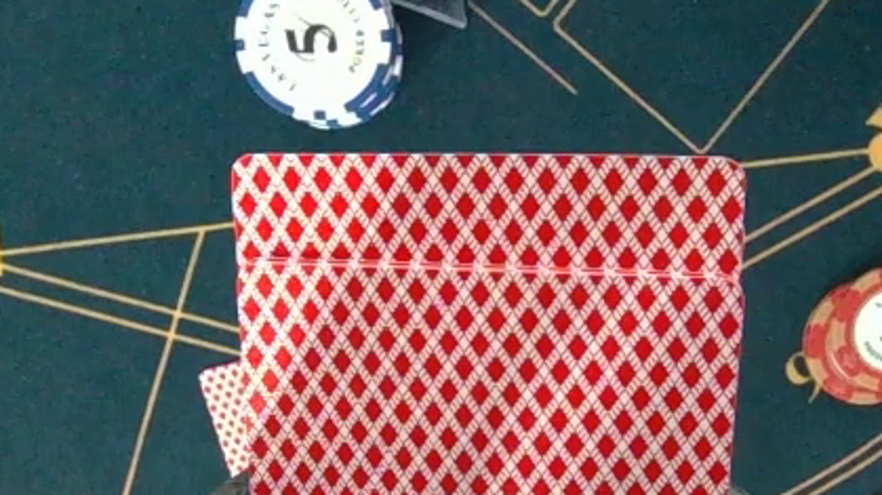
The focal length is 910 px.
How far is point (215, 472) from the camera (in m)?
0.296
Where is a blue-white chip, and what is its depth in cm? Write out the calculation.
Location: (318, 49)
Opposite edges: (236, 43), (398, 43)
Size in pixels = 398 - 236 = 162 px
Real size: about 4.2 cm
Depth = focal length * real size / size in pixels = 910 * 4.2 / 162 = 23.6 cm
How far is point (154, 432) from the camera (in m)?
0.292
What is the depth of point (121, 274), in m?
0.279
